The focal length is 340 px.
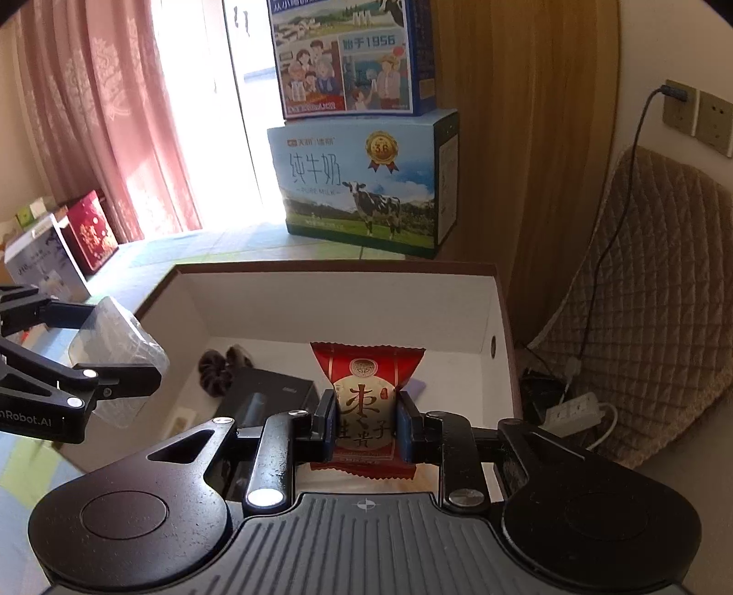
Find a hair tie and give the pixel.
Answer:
(220, 371)

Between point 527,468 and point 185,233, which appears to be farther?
point 185,233

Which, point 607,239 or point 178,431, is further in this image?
point 607,239

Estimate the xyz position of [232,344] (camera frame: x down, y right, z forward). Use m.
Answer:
(0.034, -0.164, 0.401)

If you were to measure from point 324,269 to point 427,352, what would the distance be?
14.0 centimetres

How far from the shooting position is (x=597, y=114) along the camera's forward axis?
463mm

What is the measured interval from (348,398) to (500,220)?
2.086 ft

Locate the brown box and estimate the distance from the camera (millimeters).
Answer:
[502, 321], 242 millimeters

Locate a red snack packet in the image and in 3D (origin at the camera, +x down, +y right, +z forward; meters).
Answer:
(365,403), at (0.032, 0.000, 0.123)

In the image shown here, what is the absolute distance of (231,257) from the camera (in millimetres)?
560

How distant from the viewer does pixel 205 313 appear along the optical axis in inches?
15.14

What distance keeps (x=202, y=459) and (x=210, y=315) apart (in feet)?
1.157

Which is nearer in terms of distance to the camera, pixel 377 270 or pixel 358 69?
pixel 377 270

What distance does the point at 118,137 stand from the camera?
1141mm

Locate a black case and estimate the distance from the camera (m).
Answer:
(270,394), 0.290 m

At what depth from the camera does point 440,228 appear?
470 millimetres

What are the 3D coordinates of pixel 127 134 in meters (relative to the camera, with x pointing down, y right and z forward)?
(-0.858, -1.113, 1.150)

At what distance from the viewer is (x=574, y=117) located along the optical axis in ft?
1.569

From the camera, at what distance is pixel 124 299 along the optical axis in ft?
1.673

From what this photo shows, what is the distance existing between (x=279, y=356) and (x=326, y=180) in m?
0.268

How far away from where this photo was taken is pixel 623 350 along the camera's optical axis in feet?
1.548
